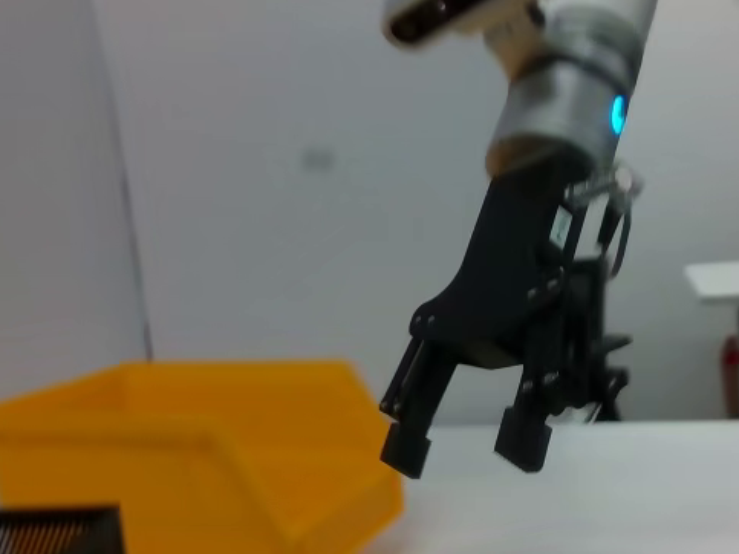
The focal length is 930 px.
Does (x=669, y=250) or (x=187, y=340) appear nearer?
(x=187, y=340)

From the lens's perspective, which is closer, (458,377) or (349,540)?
(349,540)

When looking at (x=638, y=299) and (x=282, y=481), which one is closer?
(x=282, y=481)

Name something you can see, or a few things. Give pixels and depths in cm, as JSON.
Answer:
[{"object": "trash can", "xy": [182, 459], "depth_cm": 47.4}]

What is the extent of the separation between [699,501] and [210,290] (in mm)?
494

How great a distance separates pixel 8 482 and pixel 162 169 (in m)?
0.427

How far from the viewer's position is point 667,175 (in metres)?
2.602

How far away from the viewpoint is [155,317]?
92.7 cm

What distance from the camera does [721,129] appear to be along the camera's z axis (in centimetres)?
256.2

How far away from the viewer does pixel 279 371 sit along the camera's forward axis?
0.595 meters

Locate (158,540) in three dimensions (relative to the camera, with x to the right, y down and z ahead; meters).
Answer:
(-0.113, 0.141, 0.496)

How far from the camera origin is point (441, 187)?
0.843 m

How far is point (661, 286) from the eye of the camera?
8.690 feet

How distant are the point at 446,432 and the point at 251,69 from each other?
0.378 metres

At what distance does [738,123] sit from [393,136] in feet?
6.501

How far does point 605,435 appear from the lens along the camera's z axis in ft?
2.535

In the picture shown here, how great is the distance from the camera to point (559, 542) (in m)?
0.564

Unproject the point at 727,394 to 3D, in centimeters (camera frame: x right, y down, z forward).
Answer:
(91.8, 30.2, 242.2)
